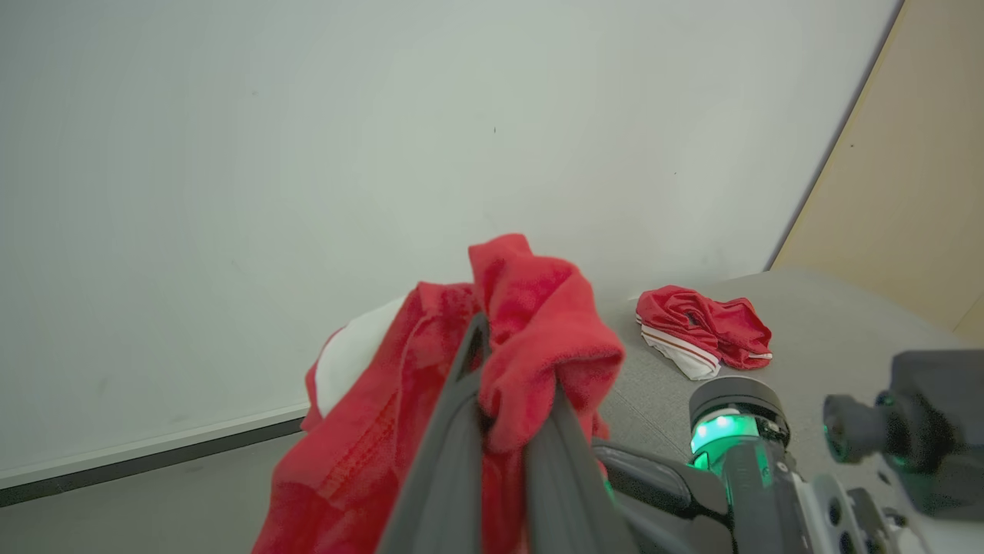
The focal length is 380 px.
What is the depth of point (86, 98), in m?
0.395
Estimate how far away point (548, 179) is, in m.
0.777
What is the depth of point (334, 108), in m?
0.529
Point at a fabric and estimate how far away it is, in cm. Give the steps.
Position in the image: (719, 332)
Opposite edges: (641, 324), (767, 347)
Size in pixels = √((767 - 641)² + (347 - 324)²) = 128 px
Actual size ≈ 19.6 cm
Depth = focal length × actual size / size in pixels = 380 × 19.6 / 128 = 58.2 cm
